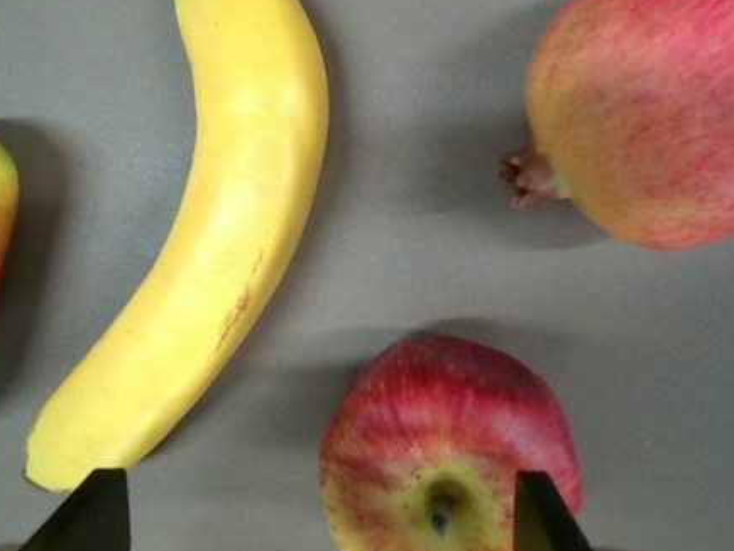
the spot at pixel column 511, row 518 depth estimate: 16 cm
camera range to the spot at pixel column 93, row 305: 23 cm
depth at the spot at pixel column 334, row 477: 17 cm
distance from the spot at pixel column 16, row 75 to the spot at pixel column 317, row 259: 12 cm
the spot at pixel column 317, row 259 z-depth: 22 cm
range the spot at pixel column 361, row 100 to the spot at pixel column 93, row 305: 12 cm
